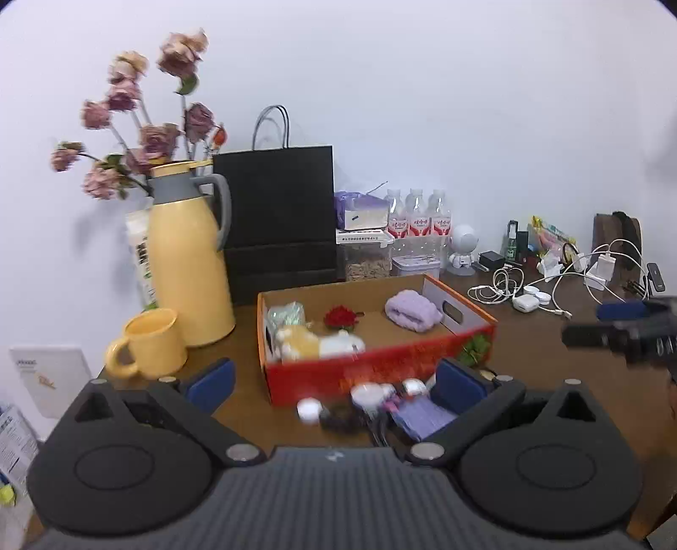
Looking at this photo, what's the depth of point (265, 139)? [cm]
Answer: 65.3
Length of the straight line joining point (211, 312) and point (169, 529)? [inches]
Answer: 19.8
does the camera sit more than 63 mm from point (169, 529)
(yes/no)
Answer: No
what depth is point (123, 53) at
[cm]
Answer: 34.2
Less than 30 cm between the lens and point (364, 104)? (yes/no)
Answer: No
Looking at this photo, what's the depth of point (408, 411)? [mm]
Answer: 318
